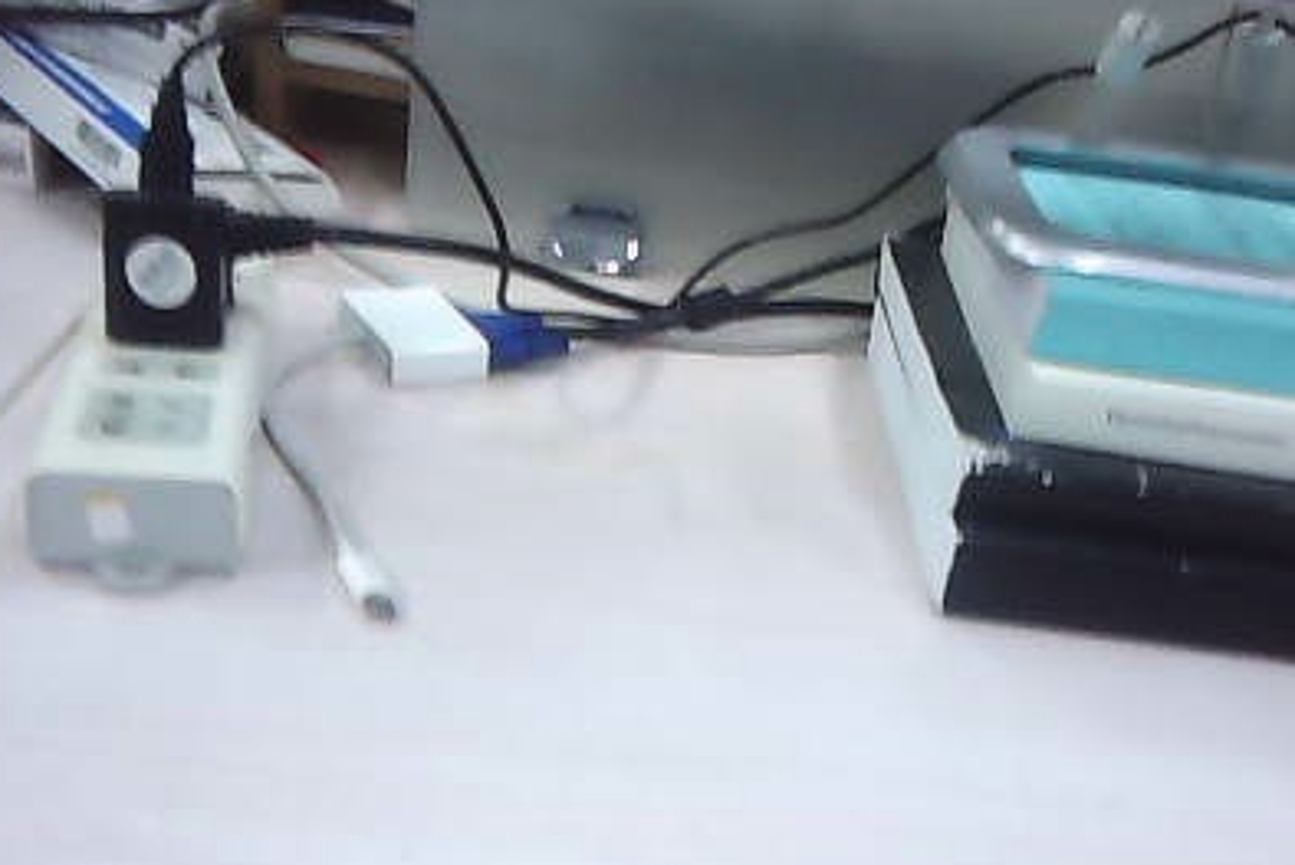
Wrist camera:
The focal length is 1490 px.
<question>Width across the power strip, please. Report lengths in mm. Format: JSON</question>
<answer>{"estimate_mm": 57}</answer>
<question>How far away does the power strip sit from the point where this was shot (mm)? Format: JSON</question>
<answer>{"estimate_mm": 411}</answer>
